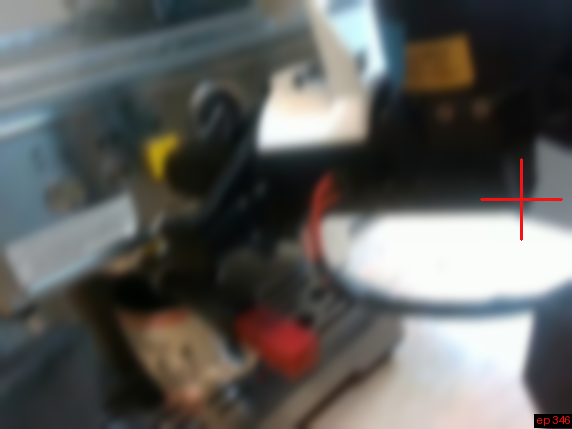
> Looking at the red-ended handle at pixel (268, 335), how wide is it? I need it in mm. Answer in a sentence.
The breadth of the red-ended handle at pixel (268, 335) is about 26 millimetres.
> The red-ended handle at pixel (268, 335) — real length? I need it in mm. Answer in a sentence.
Based on the photo, the length of the red-ended handle at pixel (268, 335) is estimated at 51 millimetres.
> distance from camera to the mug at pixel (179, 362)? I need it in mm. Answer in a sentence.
Measured from the camera, the mug at pixel (179, 362) is 407 millimetres away.
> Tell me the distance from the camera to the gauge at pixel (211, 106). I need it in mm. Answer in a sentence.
Relative to the camera, the gauge at pixel (211, 106) sits at a depth of 331 millimetres.
